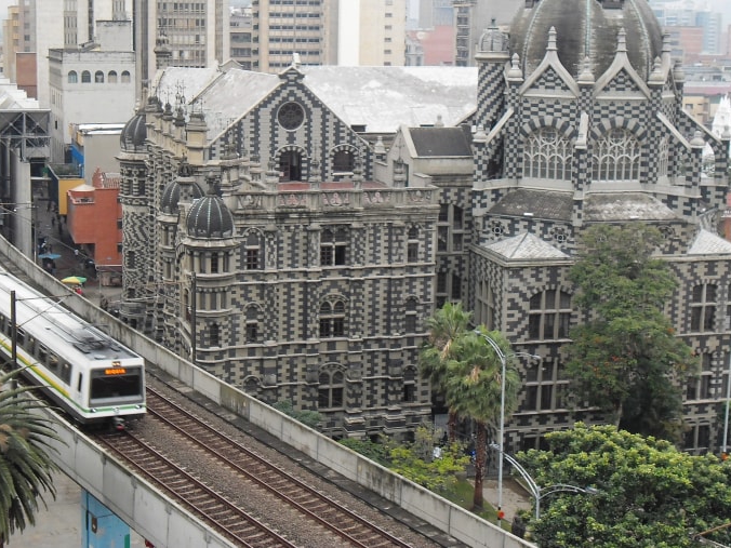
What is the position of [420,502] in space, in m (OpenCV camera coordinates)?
(2.10, 8.77, 54.71)

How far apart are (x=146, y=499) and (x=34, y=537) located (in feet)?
63.2

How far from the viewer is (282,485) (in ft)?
190

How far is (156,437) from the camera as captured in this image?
210 ft

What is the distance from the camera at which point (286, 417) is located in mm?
62976

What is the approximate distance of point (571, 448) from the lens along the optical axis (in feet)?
204

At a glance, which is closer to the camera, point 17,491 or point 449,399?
point 17,491

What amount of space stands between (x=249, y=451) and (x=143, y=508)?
30.6ft

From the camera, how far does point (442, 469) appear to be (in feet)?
242

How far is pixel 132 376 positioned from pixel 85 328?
5.88m

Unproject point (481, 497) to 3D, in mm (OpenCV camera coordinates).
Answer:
(6470, 12463, 79325)

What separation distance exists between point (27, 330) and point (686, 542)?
111 ft

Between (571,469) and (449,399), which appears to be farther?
(449,399)

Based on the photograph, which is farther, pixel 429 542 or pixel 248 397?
pixel 248 397

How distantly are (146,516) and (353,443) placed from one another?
2768cm

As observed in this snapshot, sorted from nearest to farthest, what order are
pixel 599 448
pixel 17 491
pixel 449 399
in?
pixel 17 491 < pixel 599 448 < pixel 449 399

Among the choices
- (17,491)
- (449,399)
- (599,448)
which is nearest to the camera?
(17,491)

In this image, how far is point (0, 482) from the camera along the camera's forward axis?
4893cm

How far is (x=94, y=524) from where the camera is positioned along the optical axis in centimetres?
6060

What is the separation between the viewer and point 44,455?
169 ft

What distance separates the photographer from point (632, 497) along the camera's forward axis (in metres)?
57.2

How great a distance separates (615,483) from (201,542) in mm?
17717

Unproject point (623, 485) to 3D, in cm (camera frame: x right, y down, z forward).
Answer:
(1031, 847, 5705)
